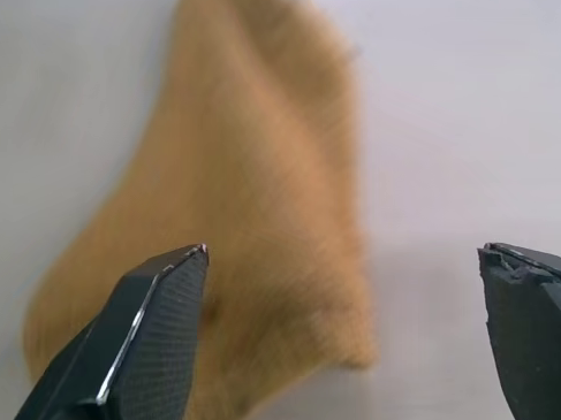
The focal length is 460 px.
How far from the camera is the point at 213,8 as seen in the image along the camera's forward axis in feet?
0.57

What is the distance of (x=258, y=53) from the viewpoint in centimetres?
16.8

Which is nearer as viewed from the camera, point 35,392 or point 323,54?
point 35,392

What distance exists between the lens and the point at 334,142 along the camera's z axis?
15.1 cm

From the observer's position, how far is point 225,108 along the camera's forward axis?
14.0 cm

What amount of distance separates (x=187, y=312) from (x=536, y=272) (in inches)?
2.47

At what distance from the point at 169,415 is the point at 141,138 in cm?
10.6

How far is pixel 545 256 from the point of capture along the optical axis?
8.2 centimetres

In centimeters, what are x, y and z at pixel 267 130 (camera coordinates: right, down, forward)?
(-0.4, -2.3, 13.4)

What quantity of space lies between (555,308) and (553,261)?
0.01m

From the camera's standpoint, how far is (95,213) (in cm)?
13.8

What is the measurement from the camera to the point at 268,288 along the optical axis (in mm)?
106

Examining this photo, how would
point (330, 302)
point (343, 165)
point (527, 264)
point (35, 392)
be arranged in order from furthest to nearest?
point (343, 165)
point (330, 302)
point (527, 264)
point (35, 392)

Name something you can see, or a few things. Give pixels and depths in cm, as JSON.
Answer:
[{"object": "sock", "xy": [251, 189], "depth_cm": 12.2}]

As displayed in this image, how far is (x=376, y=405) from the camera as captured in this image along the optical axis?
0.10 metres

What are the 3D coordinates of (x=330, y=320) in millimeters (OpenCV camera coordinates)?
(11, 25, 103)

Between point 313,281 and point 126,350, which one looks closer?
point 126,350

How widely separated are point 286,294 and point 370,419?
34 millimetres
